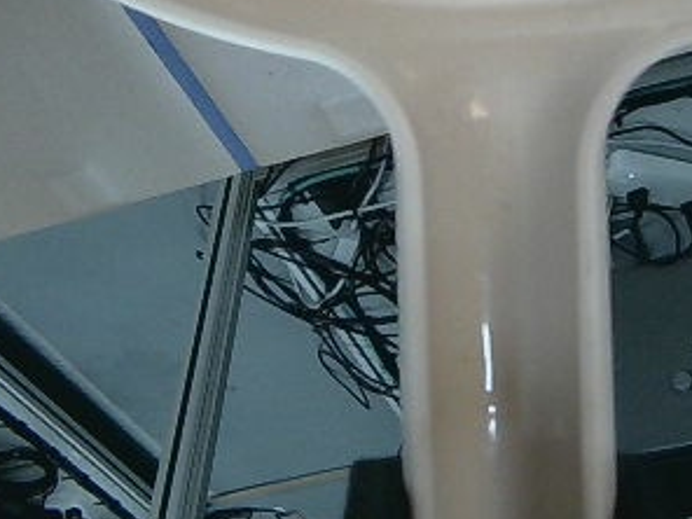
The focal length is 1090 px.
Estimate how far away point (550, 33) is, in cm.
17.6
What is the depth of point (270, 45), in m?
0.17
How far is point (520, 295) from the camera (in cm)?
15.6
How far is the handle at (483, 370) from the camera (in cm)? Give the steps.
Actual size ~ 2.9 cm
Endpoints: (403, 374), (608, 364)
Size in the image = sqrt((608 - 403)**2 + (374 - 364)**2) = 205 px
Distance from the camera = focal length * actual size / size in the image = 1090 * 2.9 / 205 = 15.4 cm
